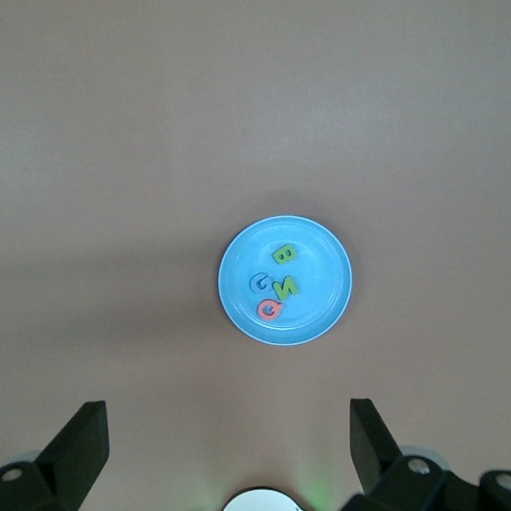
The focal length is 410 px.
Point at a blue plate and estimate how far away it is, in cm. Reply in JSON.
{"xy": [285, 276], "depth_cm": 62.3}
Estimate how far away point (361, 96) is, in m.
0.58
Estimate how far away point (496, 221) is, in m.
0.61
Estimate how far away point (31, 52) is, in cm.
56.8
